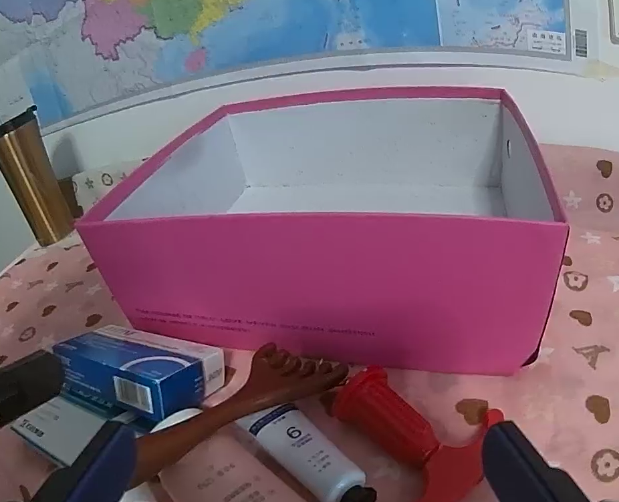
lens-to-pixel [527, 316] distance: 7.2 inches
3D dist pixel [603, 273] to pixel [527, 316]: 6.0 inches
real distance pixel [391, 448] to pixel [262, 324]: 4.3 inches
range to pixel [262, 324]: 9.7 inches
